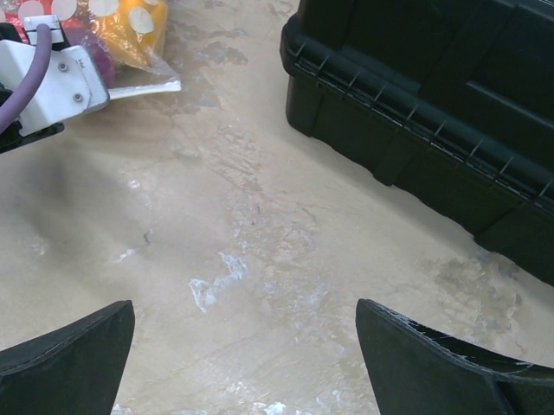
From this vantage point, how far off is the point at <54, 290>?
0.320 m

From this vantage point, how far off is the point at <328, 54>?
0.327 m

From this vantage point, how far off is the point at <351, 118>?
0.371 m

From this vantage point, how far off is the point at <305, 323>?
0.334 m

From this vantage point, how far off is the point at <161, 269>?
0.342 m

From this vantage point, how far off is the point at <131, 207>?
0.369 m

